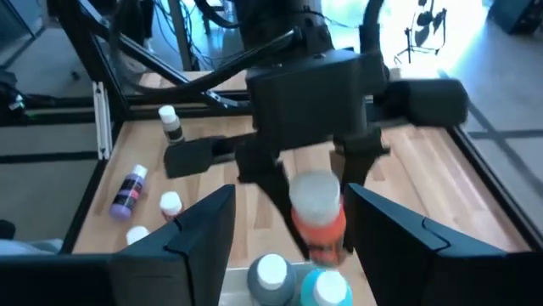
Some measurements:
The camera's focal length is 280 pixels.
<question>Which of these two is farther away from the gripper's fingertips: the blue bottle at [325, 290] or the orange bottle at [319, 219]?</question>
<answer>The blue bottle</answer>
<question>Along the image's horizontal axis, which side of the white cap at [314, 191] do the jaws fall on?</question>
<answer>Left</answer>
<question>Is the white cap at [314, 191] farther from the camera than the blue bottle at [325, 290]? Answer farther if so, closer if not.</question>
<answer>Closer</answer>
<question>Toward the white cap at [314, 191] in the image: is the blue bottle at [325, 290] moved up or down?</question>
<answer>Up</answer>
